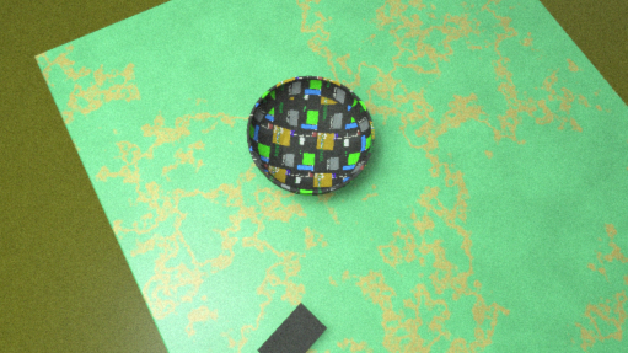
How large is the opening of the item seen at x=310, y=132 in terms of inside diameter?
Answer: 16.6 centimetres.
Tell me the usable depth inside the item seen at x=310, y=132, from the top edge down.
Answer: 5.4 centimetres.
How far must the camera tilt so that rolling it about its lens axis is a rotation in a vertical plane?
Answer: 71°.
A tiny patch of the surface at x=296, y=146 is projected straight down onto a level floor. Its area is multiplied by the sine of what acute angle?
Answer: 90°.
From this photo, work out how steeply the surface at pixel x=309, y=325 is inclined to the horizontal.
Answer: 1°.
